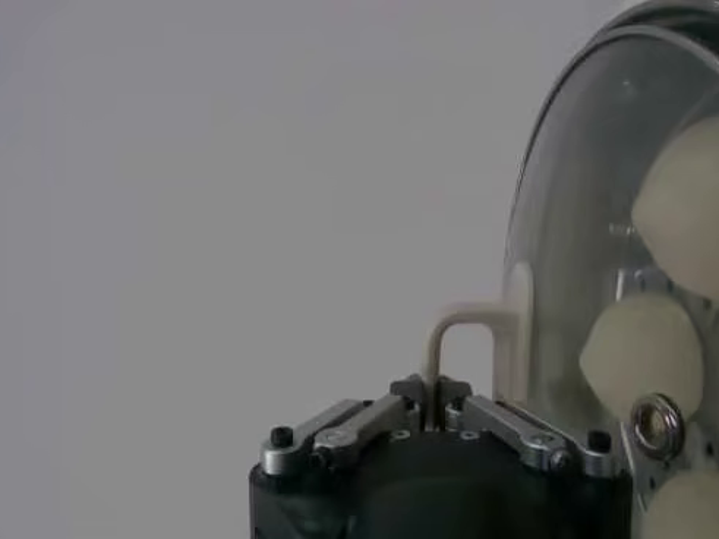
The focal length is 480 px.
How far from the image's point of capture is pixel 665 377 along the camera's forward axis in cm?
25.0

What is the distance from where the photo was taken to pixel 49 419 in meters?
0.546

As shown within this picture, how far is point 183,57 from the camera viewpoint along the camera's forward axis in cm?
53.0

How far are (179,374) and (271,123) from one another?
28.4cm

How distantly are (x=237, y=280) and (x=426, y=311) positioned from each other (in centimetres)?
20.3

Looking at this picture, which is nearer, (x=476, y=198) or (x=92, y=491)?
(x=476, y=198)

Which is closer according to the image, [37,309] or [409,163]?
[409,163]

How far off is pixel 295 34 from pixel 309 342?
326mm

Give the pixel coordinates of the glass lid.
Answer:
(574,220)

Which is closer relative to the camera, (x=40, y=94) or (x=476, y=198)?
(x=476, y=198)

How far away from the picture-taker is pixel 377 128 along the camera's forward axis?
51.1 cm

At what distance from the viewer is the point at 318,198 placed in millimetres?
514

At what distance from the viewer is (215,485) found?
52.9 cm

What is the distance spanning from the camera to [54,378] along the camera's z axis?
1.789 feet

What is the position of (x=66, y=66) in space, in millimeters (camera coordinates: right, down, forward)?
(-312, -217, 541)

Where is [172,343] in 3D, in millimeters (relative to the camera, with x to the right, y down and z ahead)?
(-199, 79, 532)

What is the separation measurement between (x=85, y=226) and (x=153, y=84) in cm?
16.8

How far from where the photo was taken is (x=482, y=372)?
50.0cm
